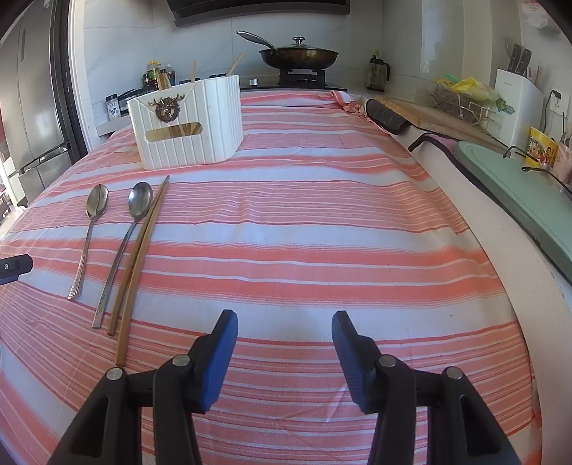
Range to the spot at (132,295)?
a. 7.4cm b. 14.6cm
b
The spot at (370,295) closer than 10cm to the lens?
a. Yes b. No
b
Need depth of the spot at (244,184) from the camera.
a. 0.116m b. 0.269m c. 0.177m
b
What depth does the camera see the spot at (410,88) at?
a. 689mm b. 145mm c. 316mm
a
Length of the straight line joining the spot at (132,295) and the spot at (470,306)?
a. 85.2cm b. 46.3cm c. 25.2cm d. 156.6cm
c
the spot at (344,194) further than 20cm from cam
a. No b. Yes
b
